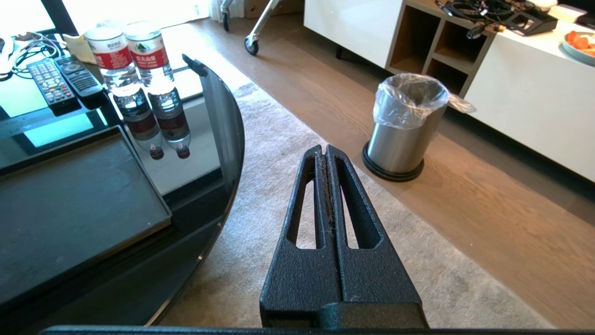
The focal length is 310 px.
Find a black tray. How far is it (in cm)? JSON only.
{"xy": [70, 205], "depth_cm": 41.6}
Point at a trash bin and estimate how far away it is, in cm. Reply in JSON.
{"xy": [403, 128], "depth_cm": 88.4}
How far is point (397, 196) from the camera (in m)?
1.041
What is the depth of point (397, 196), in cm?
104.5
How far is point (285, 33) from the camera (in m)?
1.896
